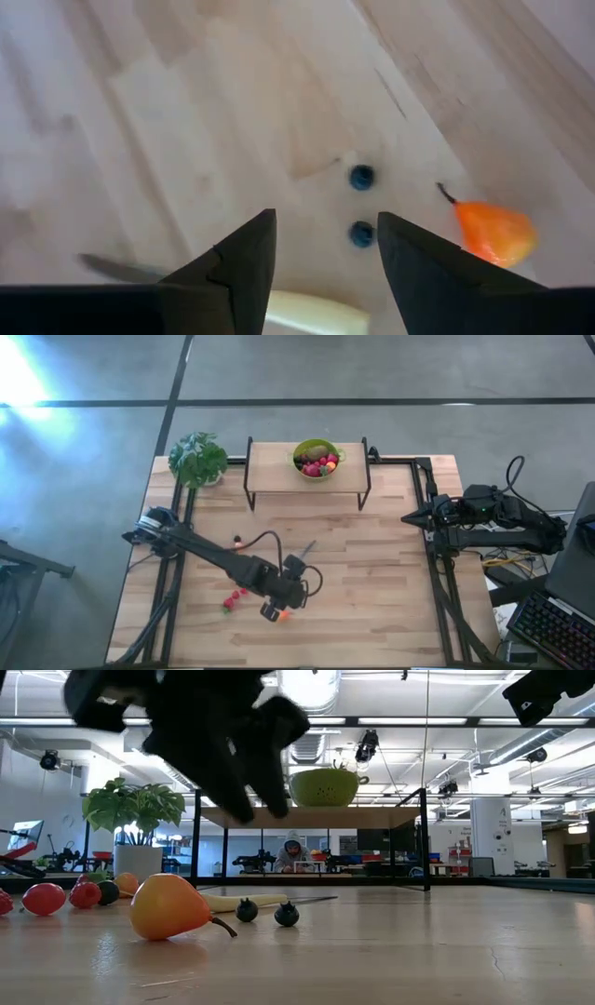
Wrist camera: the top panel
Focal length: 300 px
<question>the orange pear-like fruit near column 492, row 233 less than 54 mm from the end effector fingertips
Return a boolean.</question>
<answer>False</answer>
